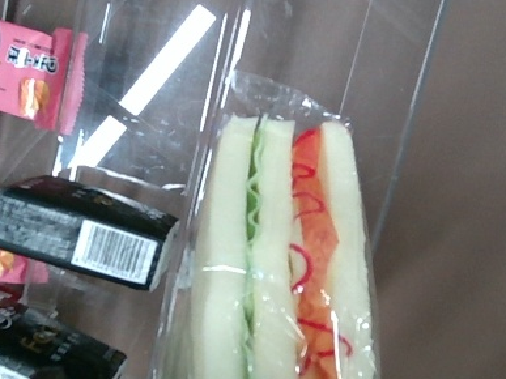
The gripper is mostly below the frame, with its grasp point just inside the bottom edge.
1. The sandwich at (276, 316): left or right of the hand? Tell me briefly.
The answer is right.
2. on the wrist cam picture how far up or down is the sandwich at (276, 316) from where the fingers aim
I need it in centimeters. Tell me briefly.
Just 2.2 cm up.
